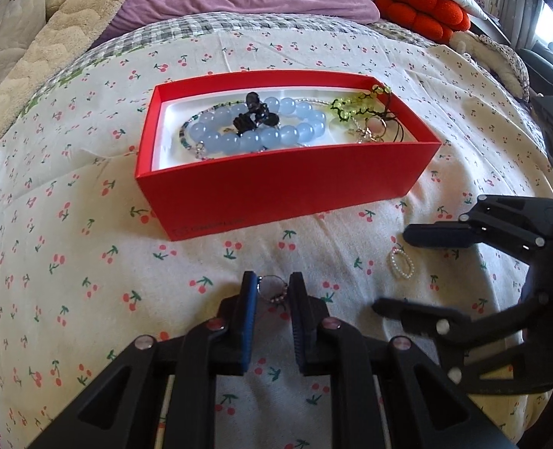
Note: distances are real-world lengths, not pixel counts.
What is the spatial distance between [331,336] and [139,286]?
0.097m

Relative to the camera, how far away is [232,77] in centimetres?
13.8

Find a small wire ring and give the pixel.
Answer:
(272, 281)

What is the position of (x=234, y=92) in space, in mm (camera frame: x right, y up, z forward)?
(-29, 93, 145)

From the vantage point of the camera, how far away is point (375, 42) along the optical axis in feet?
0.980

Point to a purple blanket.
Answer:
(243, 4)

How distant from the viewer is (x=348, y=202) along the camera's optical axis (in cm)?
14.6

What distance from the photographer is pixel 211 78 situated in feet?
0.439

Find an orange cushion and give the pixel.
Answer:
(422, 8)

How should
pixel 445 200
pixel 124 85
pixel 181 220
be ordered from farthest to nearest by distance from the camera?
pixel 124 85 > pixel 445 200 > pixel 181 220

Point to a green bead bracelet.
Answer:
[352,107]

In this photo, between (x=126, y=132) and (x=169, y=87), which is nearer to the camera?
(x=169, y=87)

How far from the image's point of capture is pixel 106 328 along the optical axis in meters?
0.093

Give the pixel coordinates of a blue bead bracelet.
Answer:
(243, 138)

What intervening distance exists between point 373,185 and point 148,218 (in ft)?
0.462

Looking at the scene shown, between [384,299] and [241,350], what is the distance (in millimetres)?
87

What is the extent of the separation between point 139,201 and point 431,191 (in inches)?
8.76

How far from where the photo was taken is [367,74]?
9.50 inches

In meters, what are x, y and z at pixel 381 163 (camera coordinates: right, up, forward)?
(0.060, 0.034, 0.121)

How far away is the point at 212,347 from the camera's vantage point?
69 millimetres

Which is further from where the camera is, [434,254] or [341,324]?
[434,254]

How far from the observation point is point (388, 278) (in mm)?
129

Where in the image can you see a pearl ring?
(400,264)
